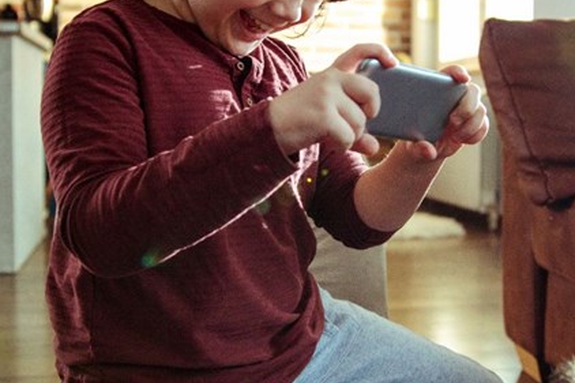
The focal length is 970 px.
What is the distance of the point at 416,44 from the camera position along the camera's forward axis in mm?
6571

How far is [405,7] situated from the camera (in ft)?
22.1

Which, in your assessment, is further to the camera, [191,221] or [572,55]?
[572,55]

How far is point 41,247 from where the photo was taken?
4.60 metres

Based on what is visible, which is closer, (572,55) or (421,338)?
(421,338)

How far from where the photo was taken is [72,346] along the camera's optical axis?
107cm

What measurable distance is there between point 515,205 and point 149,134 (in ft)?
4.39

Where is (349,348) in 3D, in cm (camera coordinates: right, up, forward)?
(8, -19, 119)

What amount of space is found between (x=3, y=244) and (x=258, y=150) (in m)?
3.16

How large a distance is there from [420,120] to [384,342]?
395 mm

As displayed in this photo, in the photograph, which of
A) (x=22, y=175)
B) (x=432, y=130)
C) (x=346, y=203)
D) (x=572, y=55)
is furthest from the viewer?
(x=22, y=175)

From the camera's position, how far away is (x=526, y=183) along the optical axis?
205 cm

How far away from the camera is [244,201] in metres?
0.83

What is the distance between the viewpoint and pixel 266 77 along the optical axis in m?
1.16

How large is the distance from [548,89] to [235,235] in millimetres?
1185

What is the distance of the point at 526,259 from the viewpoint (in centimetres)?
214

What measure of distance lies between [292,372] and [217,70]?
349 mm

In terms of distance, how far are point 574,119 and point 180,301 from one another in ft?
4.07

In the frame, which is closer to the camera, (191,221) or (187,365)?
(191,221)

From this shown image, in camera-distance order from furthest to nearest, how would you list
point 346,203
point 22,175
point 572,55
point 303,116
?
point 22,175 → point 572,55 → point 346,203 → point 303,116

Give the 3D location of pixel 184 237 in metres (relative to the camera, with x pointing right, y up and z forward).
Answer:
(-0.09, -0.04, 0.86)

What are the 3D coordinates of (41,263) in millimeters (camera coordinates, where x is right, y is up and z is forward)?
(-1006, -294, 4094)

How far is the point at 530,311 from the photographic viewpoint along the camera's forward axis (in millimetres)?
2118
